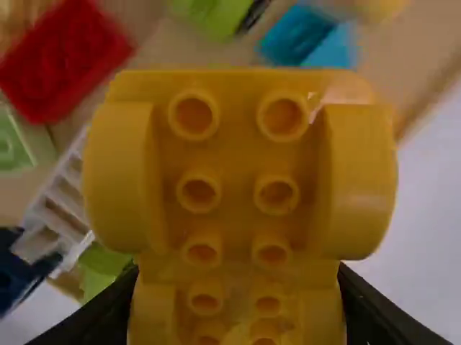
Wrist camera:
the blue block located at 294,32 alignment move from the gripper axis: 0.028 m to the right; 0.075 m up
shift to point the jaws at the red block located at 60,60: 0.088 m to the left; 0.063 m up
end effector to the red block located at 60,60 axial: 0.080 m
